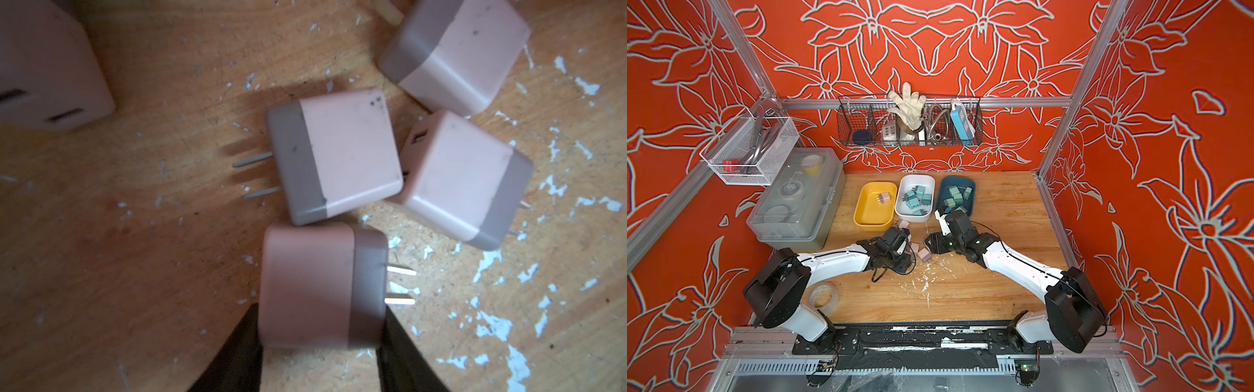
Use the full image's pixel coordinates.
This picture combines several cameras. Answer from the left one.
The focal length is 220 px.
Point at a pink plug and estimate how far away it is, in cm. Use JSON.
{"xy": [321, 288], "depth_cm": 7.8}
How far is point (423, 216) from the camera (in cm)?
8.6
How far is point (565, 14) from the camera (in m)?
0.119
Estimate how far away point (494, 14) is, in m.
0.085
